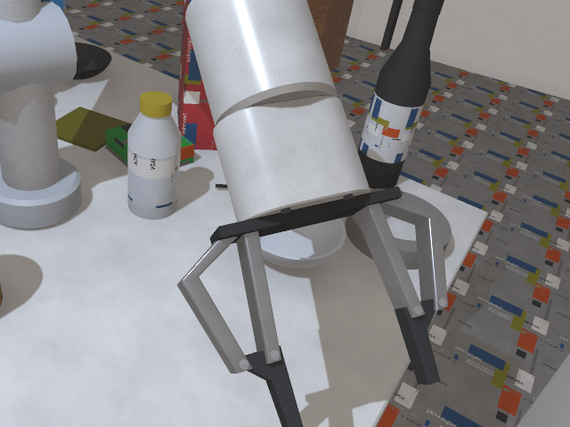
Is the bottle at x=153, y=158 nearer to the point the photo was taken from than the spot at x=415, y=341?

nope

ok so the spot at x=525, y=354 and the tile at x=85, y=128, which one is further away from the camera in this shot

spot at x=525, y=354

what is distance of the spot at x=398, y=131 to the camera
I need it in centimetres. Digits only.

65.3

